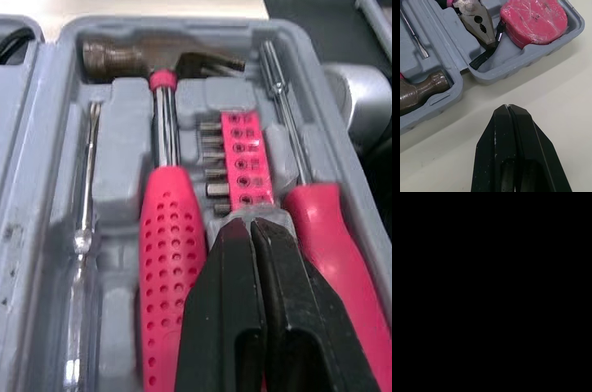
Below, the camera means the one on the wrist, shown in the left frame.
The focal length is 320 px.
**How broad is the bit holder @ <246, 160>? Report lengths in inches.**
roughly 0.6 inches

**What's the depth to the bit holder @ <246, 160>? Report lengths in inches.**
roughly 4.7 inches

